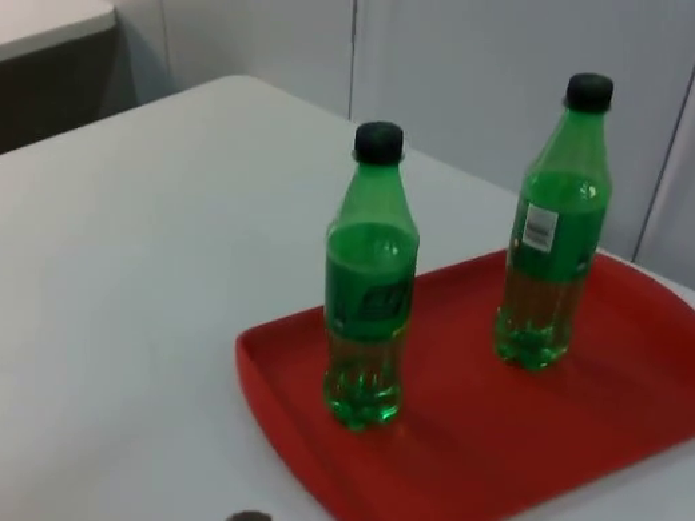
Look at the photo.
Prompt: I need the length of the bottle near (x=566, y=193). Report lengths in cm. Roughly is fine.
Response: 24 centimeters.

